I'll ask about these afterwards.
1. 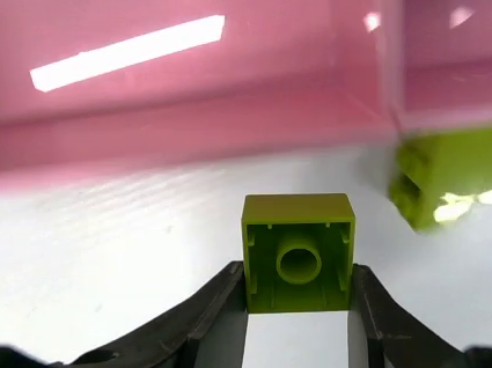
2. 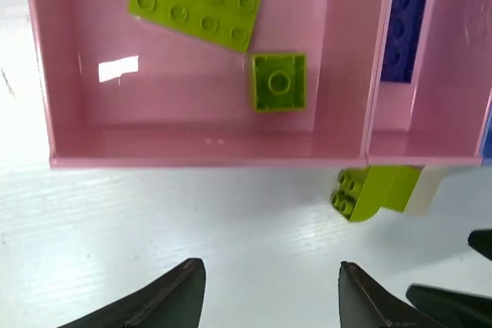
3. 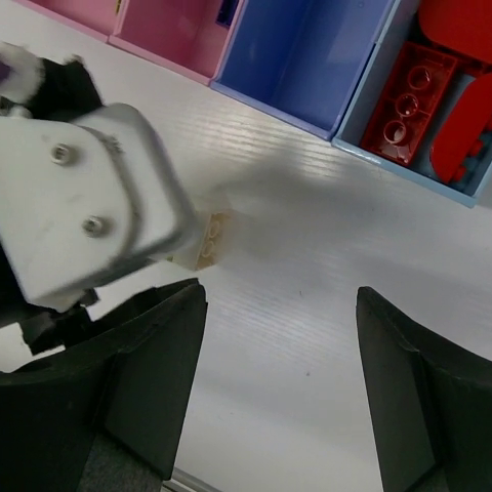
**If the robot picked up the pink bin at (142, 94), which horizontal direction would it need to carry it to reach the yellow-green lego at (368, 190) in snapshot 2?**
right

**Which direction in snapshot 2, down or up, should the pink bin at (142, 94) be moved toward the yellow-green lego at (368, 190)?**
down

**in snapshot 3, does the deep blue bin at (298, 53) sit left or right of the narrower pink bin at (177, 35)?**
right

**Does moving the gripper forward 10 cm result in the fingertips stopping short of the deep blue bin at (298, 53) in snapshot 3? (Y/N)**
Y

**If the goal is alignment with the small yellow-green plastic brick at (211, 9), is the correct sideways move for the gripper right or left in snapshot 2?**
left

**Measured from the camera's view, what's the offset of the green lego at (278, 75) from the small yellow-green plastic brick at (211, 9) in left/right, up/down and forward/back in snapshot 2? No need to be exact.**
right by 3 cm, down by 3 cm and forward by 2 cm

